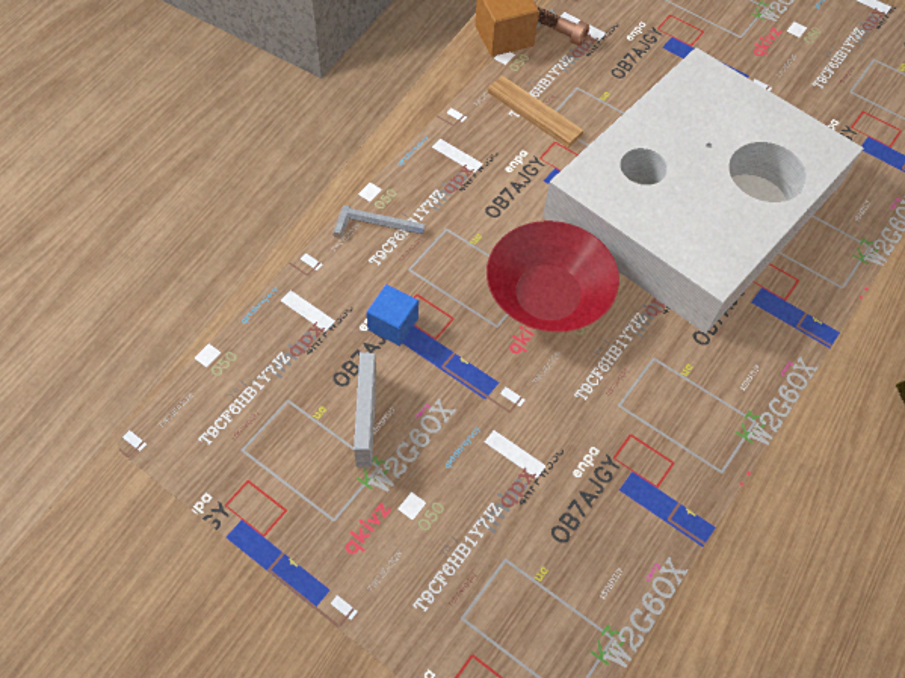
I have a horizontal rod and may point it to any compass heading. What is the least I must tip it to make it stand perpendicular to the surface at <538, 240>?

44 degrees.

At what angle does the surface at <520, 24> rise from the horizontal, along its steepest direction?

89 degrees.

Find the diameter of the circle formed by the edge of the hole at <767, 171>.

55 mm.

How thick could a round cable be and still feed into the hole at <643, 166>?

34 mm.

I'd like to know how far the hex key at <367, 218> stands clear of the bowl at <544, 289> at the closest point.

61 mm.

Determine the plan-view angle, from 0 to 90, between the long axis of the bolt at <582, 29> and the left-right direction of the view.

33 degrees.

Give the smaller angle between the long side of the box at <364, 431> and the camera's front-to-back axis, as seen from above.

3 degrees.

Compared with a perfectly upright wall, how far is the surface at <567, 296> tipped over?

90 degrees.

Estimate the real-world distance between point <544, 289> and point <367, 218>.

140 mm.

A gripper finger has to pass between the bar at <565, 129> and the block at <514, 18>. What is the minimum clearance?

27 mm.

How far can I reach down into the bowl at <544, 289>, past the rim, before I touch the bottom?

22 mm.

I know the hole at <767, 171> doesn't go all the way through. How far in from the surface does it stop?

37 mm.

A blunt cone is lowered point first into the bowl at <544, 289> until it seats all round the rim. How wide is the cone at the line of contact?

89 mm.

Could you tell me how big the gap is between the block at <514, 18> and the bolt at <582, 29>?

7 mm.

